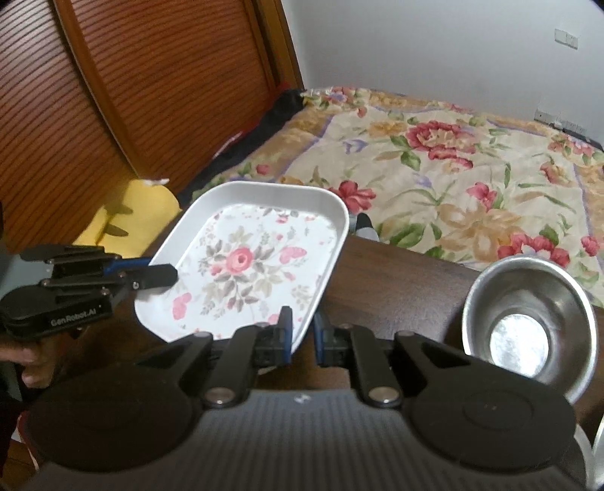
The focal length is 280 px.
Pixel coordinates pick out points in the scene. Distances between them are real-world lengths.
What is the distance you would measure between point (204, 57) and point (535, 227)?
45.93 inches

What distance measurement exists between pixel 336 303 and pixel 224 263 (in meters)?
0.109

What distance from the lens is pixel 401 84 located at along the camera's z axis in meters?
1.644

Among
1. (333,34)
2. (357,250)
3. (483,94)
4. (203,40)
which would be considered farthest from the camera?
(333,34)

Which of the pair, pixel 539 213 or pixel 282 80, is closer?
pixel 539 213

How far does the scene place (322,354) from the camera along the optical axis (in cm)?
9.9

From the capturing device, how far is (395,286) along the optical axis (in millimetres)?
249

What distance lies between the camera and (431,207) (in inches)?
26.11

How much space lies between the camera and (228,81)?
0.908 m

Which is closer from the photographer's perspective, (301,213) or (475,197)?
(301,213)

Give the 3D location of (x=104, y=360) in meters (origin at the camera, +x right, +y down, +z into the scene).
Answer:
(-0.251, 0.141, 0.264)

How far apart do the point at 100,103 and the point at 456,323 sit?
89.3cm

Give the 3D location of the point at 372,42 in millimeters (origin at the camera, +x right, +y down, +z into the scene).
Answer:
(462, -1406, 1492)

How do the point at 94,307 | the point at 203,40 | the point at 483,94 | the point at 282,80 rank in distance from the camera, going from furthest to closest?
the point at 483,94 → the point at 282,80 → the point at 203,40 → the point at 94,307

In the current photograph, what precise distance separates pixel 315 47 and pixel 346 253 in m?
2.095

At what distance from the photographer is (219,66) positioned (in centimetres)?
84.2

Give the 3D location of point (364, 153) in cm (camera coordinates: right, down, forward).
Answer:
(19.6, -31.2, 86.7)

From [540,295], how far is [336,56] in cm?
212.8

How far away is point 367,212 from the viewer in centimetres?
70.6

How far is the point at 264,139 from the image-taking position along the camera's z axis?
0.973 m

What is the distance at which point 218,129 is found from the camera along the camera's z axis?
3.122ft

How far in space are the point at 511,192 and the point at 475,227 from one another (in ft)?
0.704
